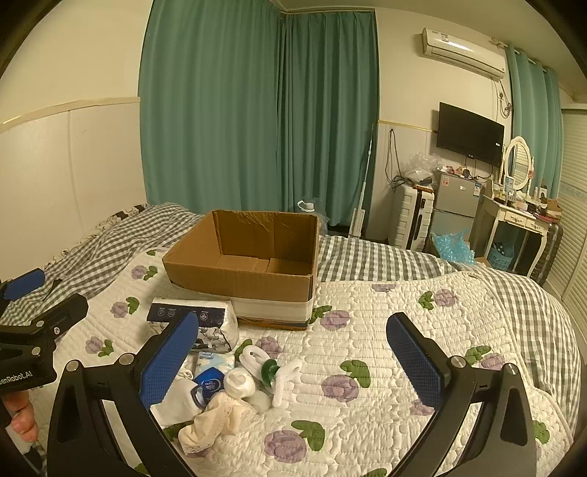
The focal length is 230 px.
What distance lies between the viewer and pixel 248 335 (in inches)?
12.61

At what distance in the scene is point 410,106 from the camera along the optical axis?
59.30 inches

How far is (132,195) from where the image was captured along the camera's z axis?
0.713m

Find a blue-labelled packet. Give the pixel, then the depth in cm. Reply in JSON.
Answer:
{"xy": [209, 383], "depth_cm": 22.9}

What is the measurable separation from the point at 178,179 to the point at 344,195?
1.548 meters

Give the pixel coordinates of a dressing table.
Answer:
(521, 220)

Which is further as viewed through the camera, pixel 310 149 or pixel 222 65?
pixel 310 149

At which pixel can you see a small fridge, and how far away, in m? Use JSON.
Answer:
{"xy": [453, 206], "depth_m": 1.394}

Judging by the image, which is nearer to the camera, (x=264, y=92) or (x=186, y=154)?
(x=186, y=154)

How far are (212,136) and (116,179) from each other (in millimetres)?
687

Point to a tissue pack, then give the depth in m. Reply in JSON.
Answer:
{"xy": [202, 318], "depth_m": 0.252}

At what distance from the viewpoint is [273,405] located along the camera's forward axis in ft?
0.720

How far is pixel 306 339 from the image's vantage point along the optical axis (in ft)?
1.002

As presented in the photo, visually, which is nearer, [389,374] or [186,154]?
[389,374]

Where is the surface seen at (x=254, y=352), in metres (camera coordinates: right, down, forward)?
(-0.051, 0.139, 0.271)

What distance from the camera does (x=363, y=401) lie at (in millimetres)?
218

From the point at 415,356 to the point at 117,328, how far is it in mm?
433

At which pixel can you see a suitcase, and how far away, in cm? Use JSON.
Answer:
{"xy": [409, 217], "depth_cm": 154.9}

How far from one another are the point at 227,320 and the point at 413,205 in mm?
1625

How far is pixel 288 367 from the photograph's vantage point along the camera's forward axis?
0.812 ft

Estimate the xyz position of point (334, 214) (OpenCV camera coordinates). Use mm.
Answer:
(399, -319, 2191)

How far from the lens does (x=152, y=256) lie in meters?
0.454
